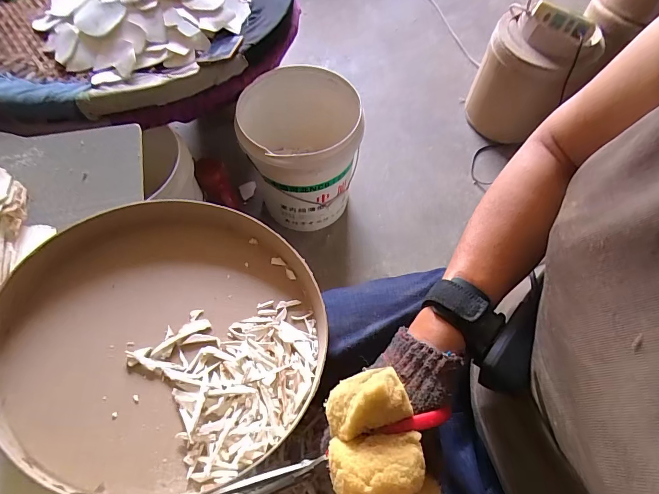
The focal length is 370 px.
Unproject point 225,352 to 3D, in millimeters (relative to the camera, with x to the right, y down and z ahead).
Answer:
(-111, 113, 395)

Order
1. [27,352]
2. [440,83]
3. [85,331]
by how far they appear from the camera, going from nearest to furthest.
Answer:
[27,352], [85,331], [440,83]

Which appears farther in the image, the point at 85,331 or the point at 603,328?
the point at 85,331

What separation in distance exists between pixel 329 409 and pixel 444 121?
1.134m

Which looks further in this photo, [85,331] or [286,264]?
[286,264]

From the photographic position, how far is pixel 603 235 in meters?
0.189

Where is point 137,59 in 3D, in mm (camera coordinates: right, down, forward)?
(-427, -417, 824)

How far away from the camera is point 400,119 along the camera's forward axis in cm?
120.8

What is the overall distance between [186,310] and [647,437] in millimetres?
389

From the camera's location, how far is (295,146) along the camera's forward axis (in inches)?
42.57

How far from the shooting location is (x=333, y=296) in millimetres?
462

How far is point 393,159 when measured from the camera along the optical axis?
1139mm

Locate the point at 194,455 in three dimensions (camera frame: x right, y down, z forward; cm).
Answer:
(-12.1, 18.7, 33.2)

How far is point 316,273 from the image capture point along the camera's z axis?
3.222 ft

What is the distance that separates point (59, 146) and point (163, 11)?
1.692 ft

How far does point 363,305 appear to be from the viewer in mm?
437

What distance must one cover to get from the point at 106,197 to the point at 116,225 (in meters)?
0.093

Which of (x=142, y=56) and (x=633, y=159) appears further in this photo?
(x=142, y=56)

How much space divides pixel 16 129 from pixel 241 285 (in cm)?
75.6

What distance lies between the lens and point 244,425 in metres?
0.350

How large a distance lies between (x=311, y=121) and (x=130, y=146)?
1.848 ft

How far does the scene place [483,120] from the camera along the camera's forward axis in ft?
3.561

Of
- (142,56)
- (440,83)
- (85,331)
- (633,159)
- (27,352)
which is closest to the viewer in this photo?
(633,159)
